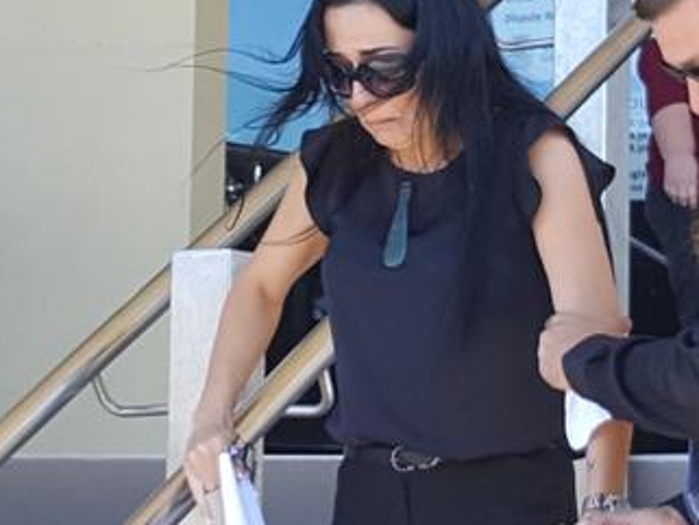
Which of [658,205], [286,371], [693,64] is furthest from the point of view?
[658,205]

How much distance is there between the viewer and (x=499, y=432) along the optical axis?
266 cm

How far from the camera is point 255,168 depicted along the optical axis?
25.5 feet

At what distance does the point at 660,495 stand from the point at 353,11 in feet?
6.46

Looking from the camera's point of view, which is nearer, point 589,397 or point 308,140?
point 589,397

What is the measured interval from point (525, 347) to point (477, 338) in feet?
0.20

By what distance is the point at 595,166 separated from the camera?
9.15ft

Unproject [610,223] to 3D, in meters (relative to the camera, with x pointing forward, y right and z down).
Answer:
(4.60, 0.54, -0.08)

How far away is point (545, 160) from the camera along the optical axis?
274cm

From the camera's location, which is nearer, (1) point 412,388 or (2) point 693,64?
(2) point 693,64

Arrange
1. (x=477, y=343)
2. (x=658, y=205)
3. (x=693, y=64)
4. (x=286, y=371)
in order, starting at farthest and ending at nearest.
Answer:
1. (x=658, y=205)
2. (x=286, y=371)
3. (x=477, y=343)
4. (x=693, y=64)

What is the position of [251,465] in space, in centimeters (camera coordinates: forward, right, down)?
(312, -14, 28)

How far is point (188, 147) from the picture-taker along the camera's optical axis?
766 centimetres

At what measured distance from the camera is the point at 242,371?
3017mm

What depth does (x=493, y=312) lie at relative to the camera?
269 cm

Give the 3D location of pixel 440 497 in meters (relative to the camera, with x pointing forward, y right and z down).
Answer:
(2.65, 0.11, 0.28)

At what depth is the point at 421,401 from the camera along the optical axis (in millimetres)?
2672

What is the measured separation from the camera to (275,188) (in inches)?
154

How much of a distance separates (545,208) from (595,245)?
0.25 feet

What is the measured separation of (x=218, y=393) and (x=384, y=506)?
39 cm

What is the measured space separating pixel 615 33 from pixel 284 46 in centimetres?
410

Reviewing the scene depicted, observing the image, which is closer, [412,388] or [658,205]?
[412,388]

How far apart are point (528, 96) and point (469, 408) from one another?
0.43 m
